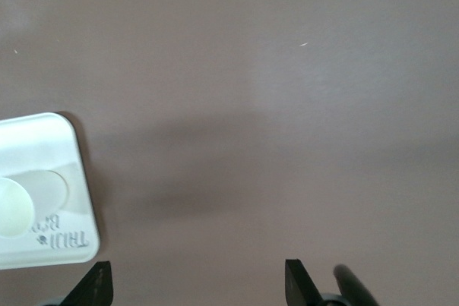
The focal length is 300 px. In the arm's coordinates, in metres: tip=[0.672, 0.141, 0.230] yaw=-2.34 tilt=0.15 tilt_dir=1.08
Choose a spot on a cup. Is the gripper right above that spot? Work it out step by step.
Cup: at (8, 202)
Spot straight below the gripper: (233, 175)
Gap right in the image ≈ -0.277 m
Gap up in the image ≈ -0.026 m
Image right, in the arm's axes = (cos(yaw), sin(yaw)) = (cos(-2.34), sin(-2.34)) = (-0.696, -0.718)
Image up, in the arm's axes = (-sin(yaw), cos(yaw)) = (0.718, -0.696)
Move = gap right × image right + gap up × image up = -0.277 × (-0.696, -0.718) + (-0.026) × (0.718, -0.696) = (0.174, 0.217) m
New position = tip + move = (0.672, 0.141) + (0.174, 0.217) = (0.846, 0.358) m
Length of the move = √(0.174² + 0.217²) = 0.278 m
Lined up (within 0.02 m)? 0.278 ≥ 0.02, so no
